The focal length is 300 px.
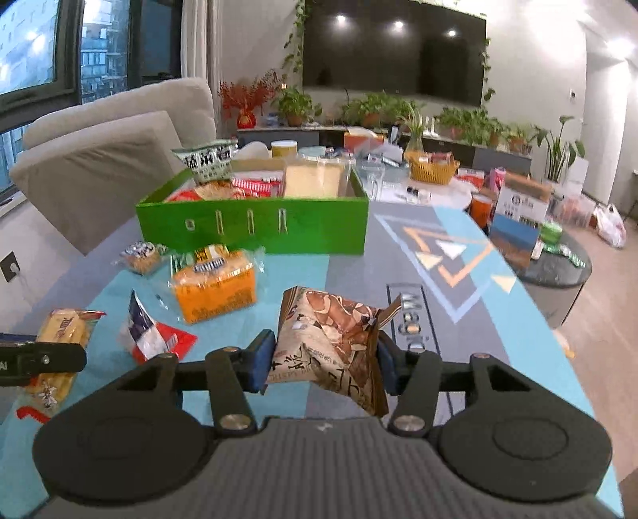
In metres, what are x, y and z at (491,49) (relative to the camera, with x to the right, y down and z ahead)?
(1.389, -1.770, 1.676)

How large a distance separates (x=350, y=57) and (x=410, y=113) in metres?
0.63

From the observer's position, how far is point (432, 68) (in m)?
1.85

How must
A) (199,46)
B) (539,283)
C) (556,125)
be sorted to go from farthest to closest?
(556,125)
(199,46)
(539,283)

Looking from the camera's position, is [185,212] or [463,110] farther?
[463,110]

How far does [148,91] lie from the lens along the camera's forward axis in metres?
0.47

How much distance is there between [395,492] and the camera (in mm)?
42

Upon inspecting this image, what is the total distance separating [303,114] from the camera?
6.649 ft

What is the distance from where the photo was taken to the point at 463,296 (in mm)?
269

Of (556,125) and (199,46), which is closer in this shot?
(199,46)

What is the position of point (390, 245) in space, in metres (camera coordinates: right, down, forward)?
(0.082, -0.025, 0.349)

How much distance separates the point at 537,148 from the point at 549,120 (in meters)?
0.37

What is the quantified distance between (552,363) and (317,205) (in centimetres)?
27.6

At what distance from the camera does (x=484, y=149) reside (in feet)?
6.51

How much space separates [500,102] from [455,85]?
43.8cm

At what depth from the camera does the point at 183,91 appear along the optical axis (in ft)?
1.57

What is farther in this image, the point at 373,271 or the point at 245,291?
the point at 373,271

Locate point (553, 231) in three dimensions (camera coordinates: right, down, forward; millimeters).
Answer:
(763, -114, 768)

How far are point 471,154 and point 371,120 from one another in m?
0.83

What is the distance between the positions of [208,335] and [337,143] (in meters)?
2.14

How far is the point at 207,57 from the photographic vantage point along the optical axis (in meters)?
1.74

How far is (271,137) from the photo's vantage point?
2.08 meters

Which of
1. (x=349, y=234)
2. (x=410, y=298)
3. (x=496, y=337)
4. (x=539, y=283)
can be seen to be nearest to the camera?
(x=496, y=337)
